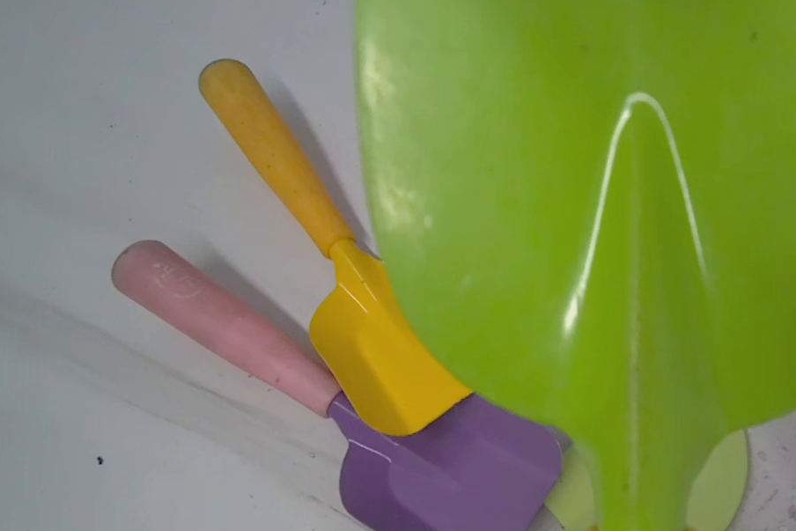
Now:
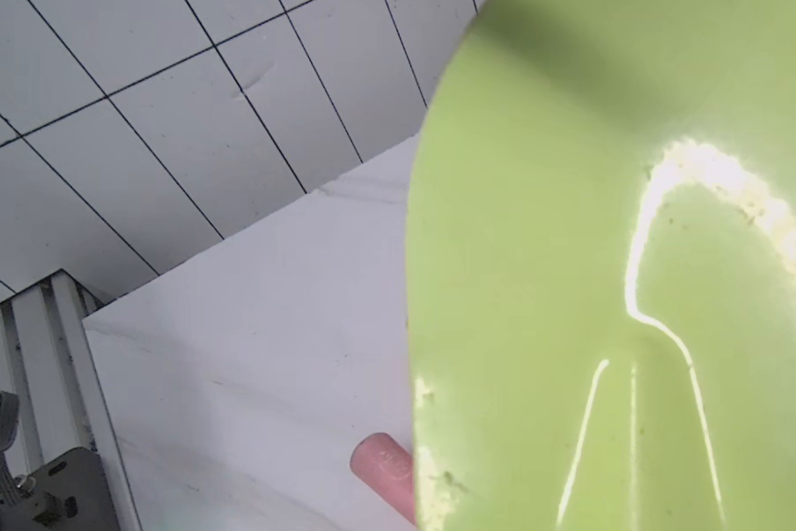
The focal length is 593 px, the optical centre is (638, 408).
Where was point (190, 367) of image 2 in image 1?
out of view
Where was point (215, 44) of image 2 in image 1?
out of view
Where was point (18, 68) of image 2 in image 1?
out of view
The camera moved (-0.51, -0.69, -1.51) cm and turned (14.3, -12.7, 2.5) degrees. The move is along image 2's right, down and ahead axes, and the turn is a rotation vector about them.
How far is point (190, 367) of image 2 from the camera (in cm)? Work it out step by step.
Same point in image 1: out of view, so can't triangulate
Estimated depth ≈ 40.7 cm
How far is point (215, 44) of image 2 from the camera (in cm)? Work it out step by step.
Same point in image 1: out of view, so can't triangulate
Estimated depth ≈ 46.4 cm
